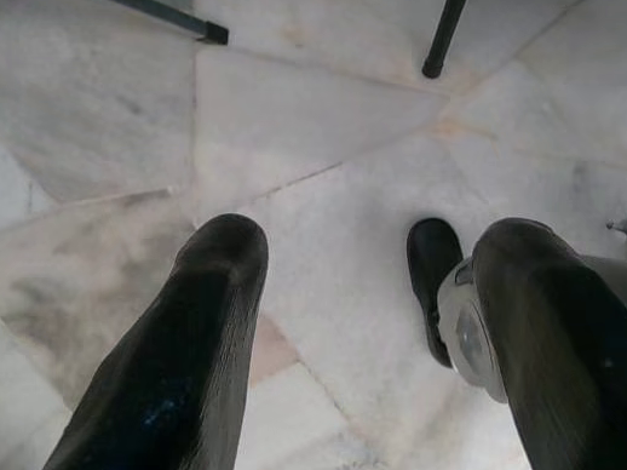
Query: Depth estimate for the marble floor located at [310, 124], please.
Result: about 24.3 in
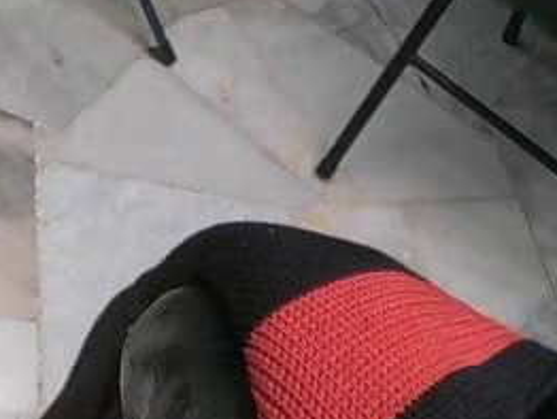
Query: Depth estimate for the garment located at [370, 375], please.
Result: about 2.6 in
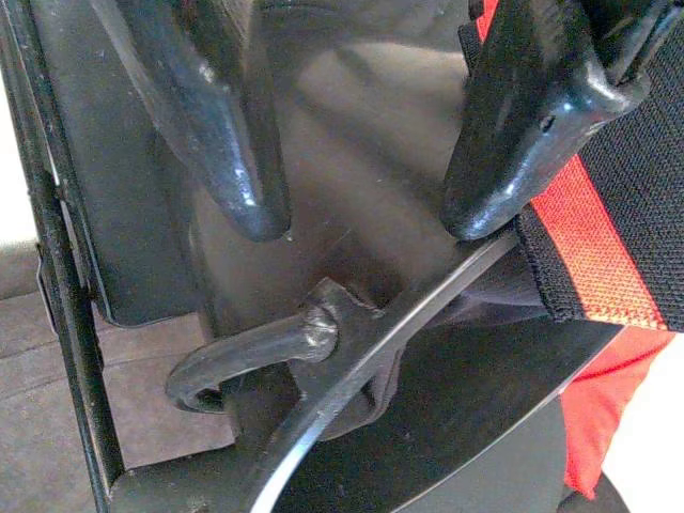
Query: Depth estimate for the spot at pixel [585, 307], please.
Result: about 3.6 in
